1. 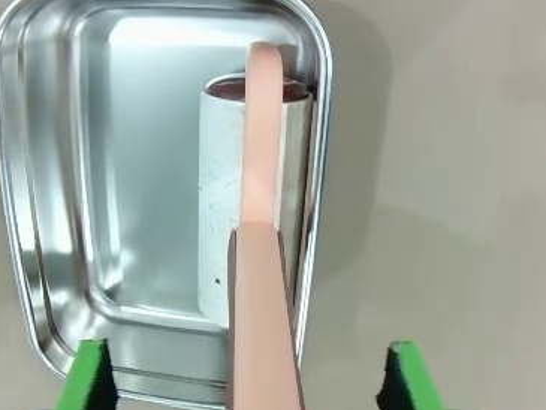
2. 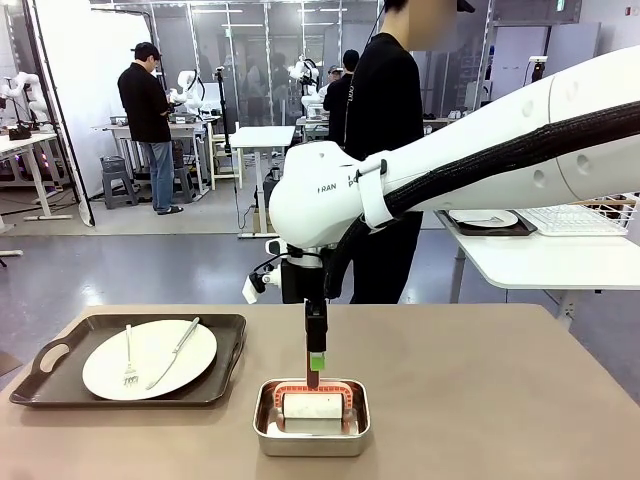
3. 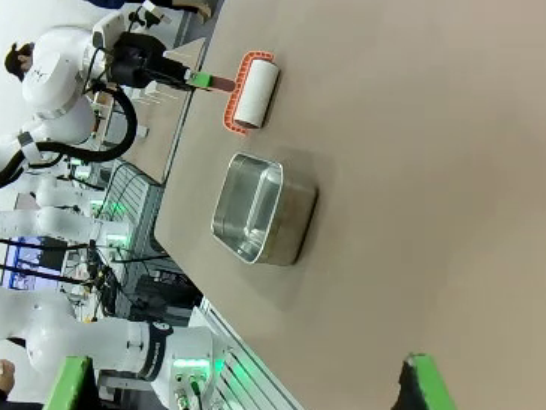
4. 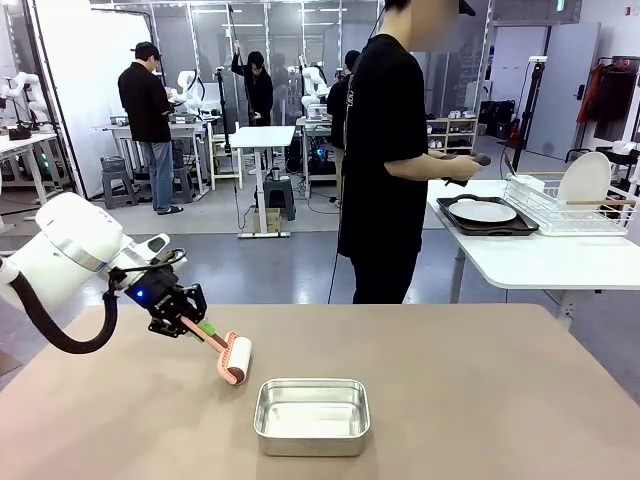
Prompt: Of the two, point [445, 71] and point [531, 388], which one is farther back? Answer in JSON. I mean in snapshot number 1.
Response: {"value": "point [531, 388]"}

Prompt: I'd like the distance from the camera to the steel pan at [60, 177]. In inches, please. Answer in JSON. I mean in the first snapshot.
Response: {"value_in": 9.6}

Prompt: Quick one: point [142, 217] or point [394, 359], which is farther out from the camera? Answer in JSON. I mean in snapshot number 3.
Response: {"value": "point [142, 217]"}

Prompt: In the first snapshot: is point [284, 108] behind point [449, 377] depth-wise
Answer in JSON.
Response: {"value": false}

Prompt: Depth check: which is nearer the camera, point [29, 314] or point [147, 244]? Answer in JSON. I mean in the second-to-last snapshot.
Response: {"value": "point [29, 314]"}

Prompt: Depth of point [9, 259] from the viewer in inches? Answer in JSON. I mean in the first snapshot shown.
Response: {"value_in": 11.3}

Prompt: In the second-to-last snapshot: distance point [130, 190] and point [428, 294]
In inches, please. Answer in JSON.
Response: {"value_in": 84.6}

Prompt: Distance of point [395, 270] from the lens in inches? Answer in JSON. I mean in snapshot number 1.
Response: {"value_in": 10.4}

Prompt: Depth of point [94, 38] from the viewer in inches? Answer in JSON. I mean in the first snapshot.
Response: {"value_in": 9.1}

